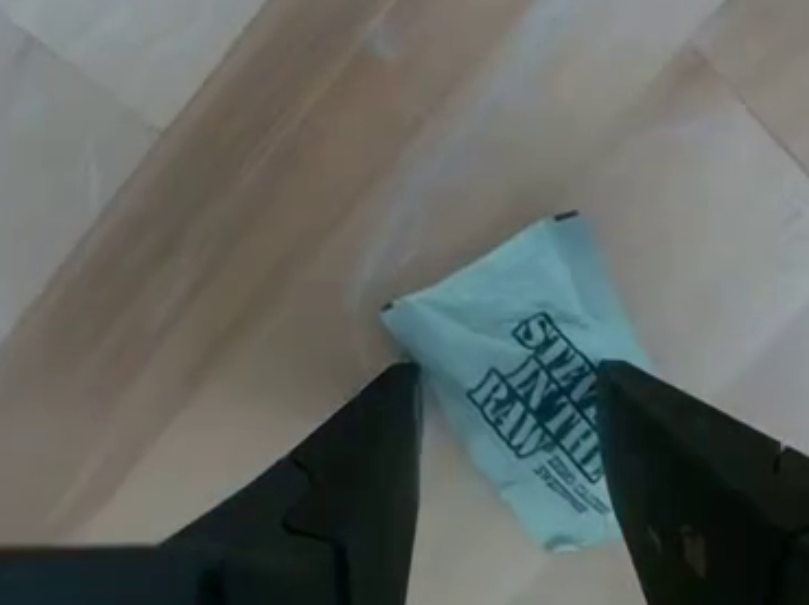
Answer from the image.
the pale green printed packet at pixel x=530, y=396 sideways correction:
Right by 0.5 cm.
